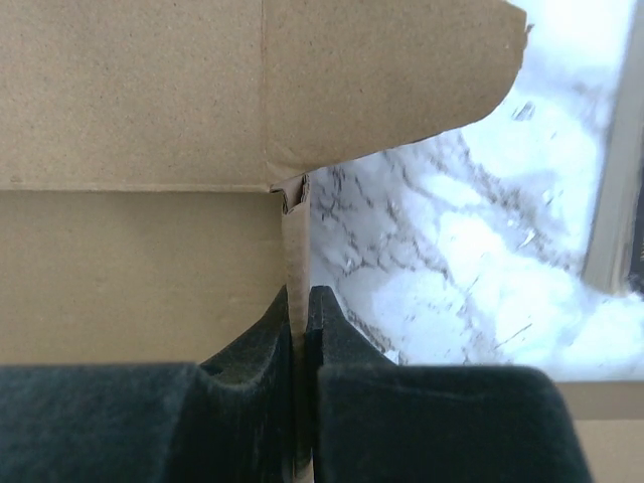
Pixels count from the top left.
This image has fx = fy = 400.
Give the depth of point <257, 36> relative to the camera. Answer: 7.8 cm.
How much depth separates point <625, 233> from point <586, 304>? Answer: 3.0 cm.
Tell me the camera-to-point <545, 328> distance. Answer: 20.4 cm.
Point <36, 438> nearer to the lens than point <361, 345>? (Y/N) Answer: Y.
